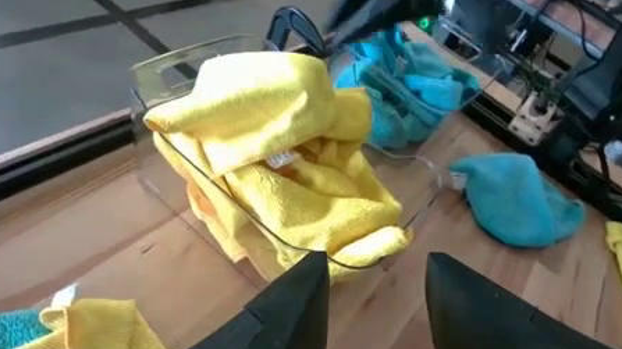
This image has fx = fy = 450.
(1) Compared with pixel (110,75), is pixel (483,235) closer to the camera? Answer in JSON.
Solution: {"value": true}
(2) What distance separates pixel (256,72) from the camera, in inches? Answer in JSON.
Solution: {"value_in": 14.2}
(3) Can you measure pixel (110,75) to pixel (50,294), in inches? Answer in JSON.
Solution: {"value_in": 65.7}
